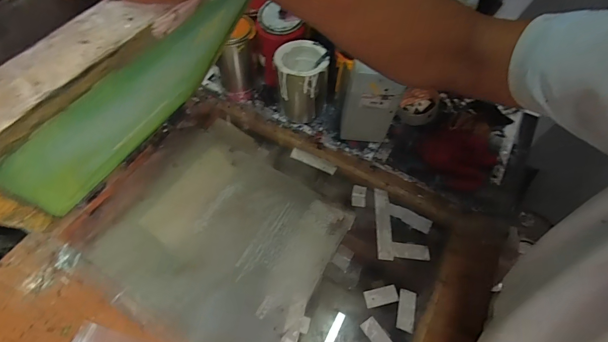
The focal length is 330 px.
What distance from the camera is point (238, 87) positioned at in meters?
0.809

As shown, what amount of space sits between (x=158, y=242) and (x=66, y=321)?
0.591 ft

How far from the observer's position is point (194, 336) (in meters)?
0.519

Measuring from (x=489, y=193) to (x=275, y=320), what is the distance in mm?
475

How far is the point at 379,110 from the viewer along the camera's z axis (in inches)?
25.35

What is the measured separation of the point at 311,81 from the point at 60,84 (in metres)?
0.501

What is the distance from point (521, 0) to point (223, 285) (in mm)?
847

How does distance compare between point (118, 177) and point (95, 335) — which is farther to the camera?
point (118, 177)

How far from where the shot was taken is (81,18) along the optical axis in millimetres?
205

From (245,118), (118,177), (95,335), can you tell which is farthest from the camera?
(245,118)

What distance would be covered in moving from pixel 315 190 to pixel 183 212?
263mm

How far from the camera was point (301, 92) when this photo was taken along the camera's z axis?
0.674 meters

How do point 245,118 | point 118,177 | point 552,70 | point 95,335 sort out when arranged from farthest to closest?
point 245,118
point 118,177
point 95,335
point 552,70

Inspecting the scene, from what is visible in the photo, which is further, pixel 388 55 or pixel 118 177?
pixel 118 177

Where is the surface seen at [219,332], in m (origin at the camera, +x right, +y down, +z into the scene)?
(-0.136, 0.256, 0.525)

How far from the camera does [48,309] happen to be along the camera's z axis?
518 millimetres

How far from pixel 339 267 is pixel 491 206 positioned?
321 mm

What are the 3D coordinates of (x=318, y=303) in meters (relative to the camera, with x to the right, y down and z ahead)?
(0.023, 0.219, 0.560)

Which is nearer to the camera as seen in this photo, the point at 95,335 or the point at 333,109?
the point at 95,335

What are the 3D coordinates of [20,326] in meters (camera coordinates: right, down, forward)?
(-0.457, 0.251, 0.504)

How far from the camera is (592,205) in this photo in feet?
1.020

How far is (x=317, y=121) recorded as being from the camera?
748 mm

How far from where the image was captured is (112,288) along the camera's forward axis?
0.537m
